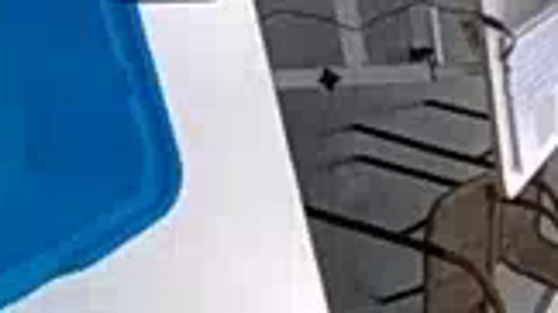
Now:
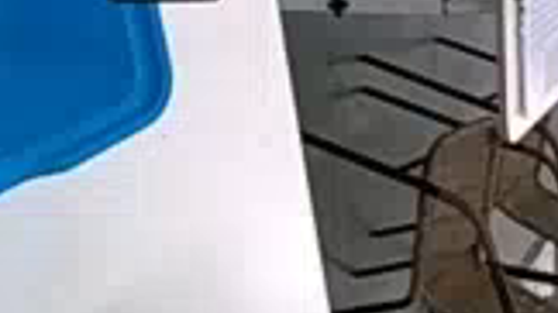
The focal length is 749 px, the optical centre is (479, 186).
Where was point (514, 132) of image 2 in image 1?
[512, 186]
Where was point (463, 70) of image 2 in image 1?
[456, 130]
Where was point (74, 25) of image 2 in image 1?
[89, 128]
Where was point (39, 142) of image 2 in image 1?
[65, 240]
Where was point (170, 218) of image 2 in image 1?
[186, 301]
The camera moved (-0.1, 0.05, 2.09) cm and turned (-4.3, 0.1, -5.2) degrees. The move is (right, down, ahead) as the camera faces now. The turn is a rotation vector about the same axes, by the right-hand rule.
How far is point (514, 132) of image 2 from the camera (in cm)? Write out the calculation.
Match in image 1: (512, 186)
Lens distortion: small
Without the rotation = (512, 186) rotated by (4.3, -0.1, 5.2) degrees = (513, 133)
Parallax in x = 513 - 514 = -1 px, too small to triangulate
Depth ~ 126.2 cm
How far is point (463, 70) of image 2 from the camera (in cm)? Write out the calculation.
Match in image 1: (456, 130)
Lens distortion: small
Without the rotation = (456, 130) rotated by (4.3, -0.1, 5.2) degrees = (462, 71)
Parallax in x = 462 - 463 = -1 px, too small to triangulate
Depth ~ 275.9 cm
